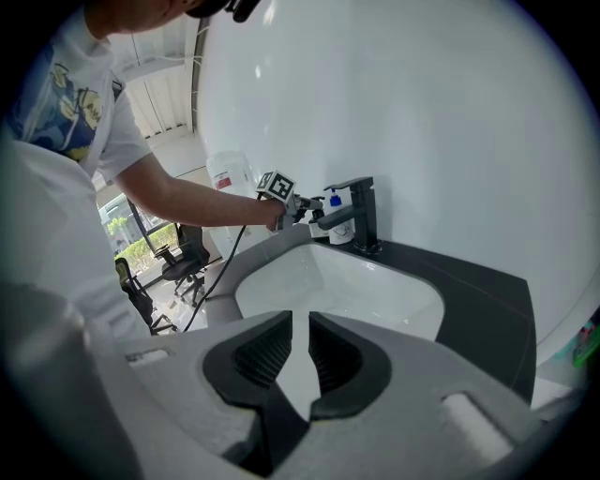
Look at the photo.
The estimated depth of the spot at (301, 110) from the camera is 14.4 in.
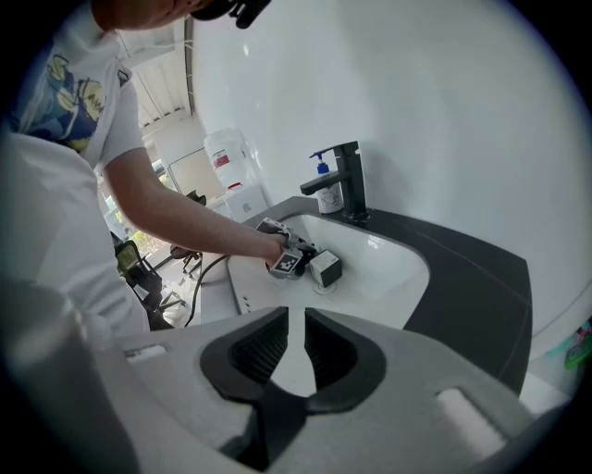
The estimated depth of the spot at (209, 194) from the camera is 94.4 in.
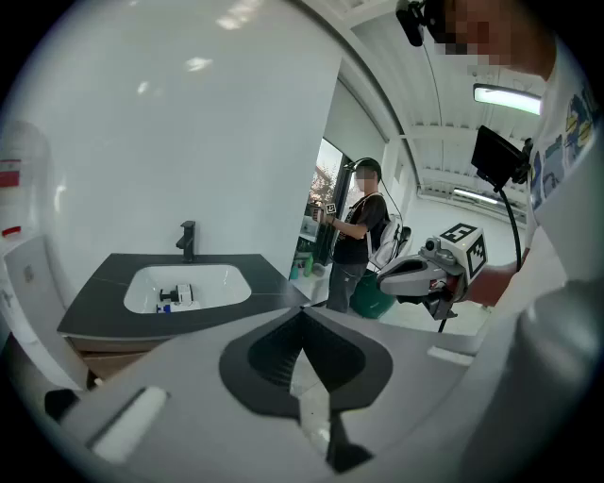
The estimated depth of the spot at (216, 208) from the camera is 24.9 in.
